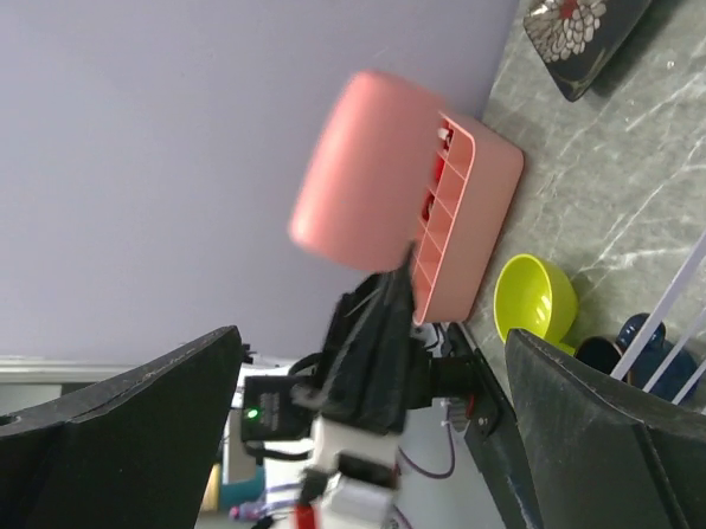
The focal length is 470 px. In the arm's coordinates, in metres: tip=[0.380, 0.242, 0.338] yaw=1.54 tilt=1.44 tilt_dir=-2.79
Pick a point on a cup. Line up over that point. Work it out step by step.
Cup: pixel (530, 298)
Going straight down, the gripper lands: right of the image
Gap right in the image ≈ -0.317 m
Gap up in the image ≈ 0.111 m
Image right, in the arm's axes = (cos(yaw), sin(yaw)) = (cos(1.54), sin(1.54)) = (0.031, 1.000)
Image up, in the arm's axes = (-sin(yaw), cos(yaw)) = (-1.000, 0.031)
Move = gap right · image right + gap up · image up = -0.317 · (0.031, 1.000) + 0.111 · (-1.000, 0.031) = (-0.121, -0.314) m
New position = tip + move = (0.380, 0.242) + (-0.121, -0.314) = (0.259, -0.072) m
Distance to move = √((-0.121)² + (-0.314)²) = 0.337 m
Already lined up (within 0.02 m)? 0.337 ≥ 0.02, so no
